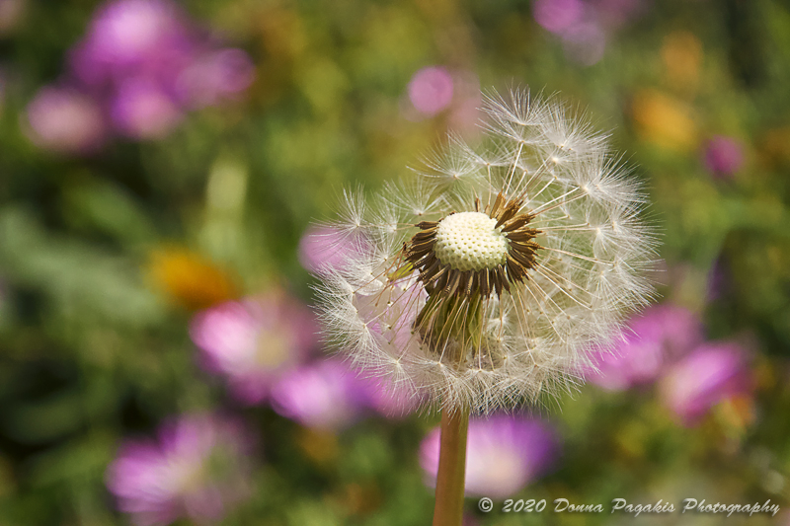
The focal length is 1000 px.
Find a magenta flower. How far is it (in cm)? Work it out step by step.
Pixel: (498, 454)
Edges: (420, 464), (558, 447)
Size in pixels = √((558 − 420)² + (464 − 447)²) = 139 px
Real size ≈ 2.3 cm
Depth = focal length × real size ÷ size in pixels = 1000 × 2.3 ÷ 139 = 16.5 cm
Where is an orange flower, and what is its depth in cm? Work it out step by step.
Pixel: (190, 278)
Edges: (149, 261), (235, 297)
Size in pixels = √((235 − 149)² + (297 − 261)²) = 93 px
Real size ≈ 1.9 cm
Depth = focal length × real size ÷ size in pixels = 1000 × 1.9 ÷ 93 = 20.4 cm
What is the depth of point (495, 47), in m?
0.264
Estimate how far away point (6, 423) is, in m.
0.214
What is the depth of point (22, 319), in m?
0.221
